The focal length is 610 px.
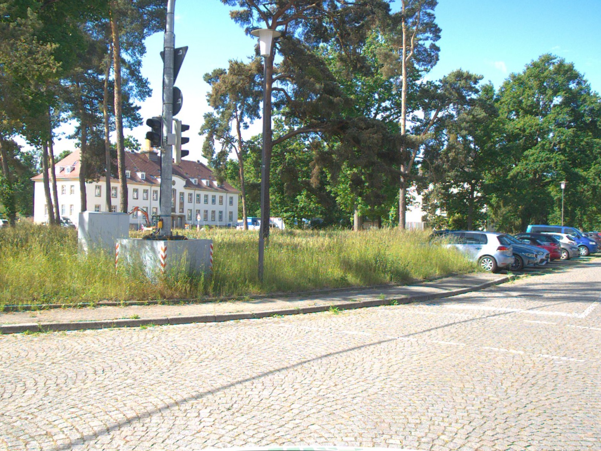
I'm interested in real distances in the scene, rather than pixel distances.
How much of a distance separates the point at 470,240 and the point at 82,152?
45765 mm

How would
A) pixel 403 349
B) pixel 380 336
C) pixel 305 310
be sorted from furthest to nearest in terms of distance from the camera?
pixel 305 310 > pixel 380 336 > pixel 403 349

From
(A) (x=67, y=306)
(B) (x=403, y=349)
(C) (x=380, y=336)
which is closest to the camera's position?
(B) (x=403, y=349)

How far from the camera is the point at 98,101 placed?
61085 mm

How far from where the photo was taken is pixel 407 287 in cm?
1518

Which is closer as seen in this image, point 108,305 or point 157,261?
point 108,305

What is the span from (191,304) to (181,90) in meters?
4.35

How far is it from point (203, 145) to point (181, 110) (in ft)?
211

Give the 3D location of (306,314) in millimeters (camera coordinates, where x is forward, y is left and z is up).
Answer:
(11049, -110, -1539)

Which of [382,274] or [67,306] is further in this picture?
[382,274]

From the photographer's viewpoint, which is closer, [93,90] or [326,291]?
[326,291]

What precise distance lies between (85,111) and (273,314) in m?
51.2

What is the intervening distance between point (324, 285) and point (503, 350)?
6.52 meters

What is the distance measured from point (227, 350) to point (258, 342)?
0.57 meters

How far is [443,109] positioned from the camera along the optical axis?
231 feet

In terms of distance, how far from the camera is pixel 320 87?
922 inches

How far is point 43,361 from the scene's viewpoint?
21.7 ft

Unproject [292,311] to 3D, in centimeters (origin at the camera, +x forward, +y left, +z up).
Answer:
(1110, 16, -150)

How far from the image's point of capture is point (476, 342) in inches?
320

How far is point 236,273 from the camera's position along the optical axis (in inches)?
509

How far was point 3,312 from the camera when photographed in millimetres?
9802

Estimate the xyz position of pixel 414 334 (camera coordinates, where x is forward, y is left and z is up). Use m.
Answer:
(8.75, -1.63, -1.49)

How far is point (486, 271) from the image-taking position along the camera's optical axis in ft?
68.3
